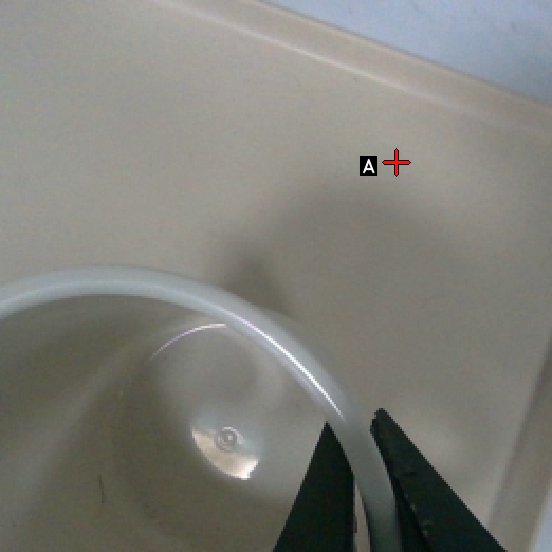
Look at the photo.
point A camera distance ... 20.3 centimeters
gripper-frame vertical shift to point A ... up: 1.8 centimeters
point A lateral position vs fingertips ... right: 3.2 centimeters
